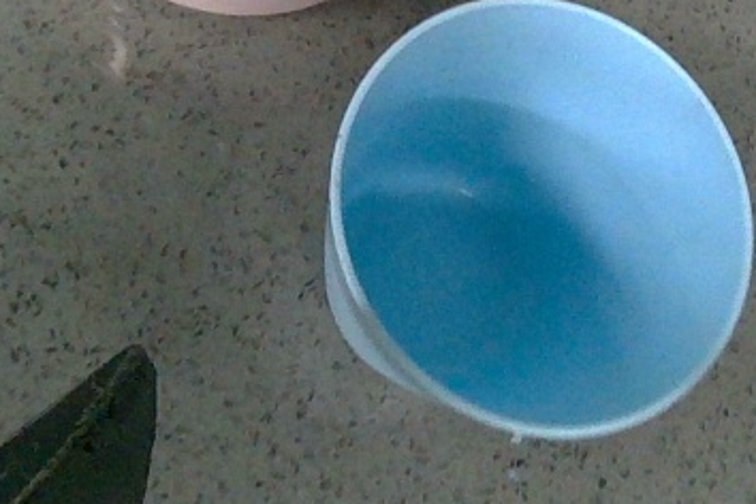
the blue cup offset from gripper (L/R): 0.7 in right.
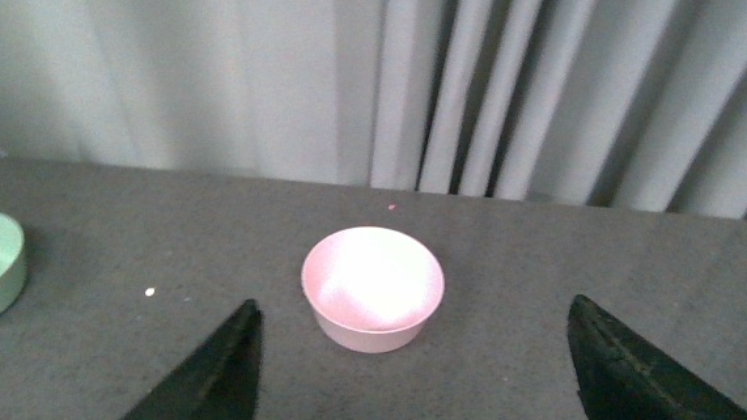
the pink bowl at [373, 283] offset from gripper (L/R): 0.2 in left.
